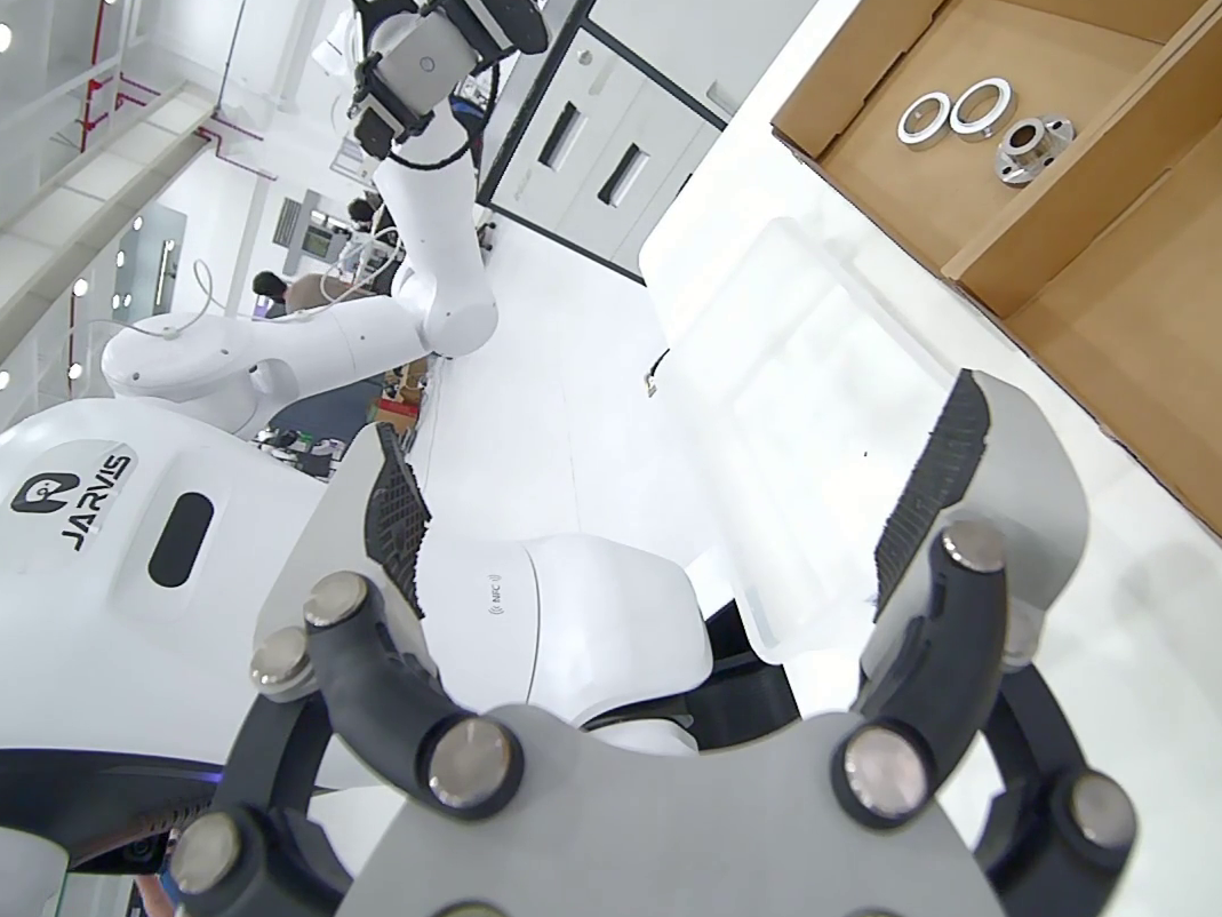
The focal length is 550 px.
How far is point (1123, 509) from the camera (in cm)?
28.7
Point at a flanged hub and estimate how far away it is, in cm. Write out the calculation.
Location: (1032, 148)
Endpoints: (999, 176), (1059, 117)
Apparent size = √((1059 − 999)² + (176 − 117)²) = 84 px
True size ≈ 5.6 cm
Distance from the camera = focal length × true size / apparent size = 550 × 5.6 / 84 = 36.7 cm
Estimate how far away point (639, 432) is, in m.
2.158
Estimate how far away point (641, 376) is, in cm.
227.5
